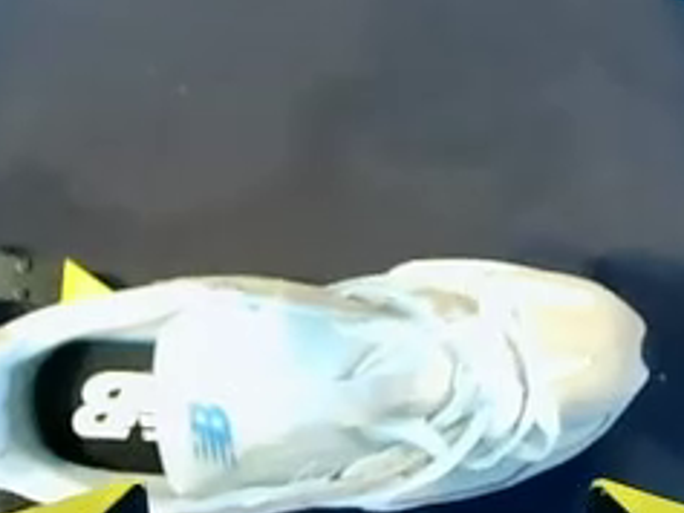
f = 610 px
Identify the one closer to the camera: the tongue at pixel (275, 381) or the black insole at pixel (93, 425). The tongue.
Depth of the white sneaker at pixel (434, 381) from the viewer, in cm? Roughly 19.8 cm.
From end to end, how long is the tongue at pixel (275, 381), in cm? Roughly 9.6 cm.
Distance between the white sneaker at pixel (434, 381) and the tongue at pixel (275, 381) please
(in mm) Roughly 52 mm.
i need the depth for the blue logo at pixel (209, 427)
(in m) Roughly 0.186 m.
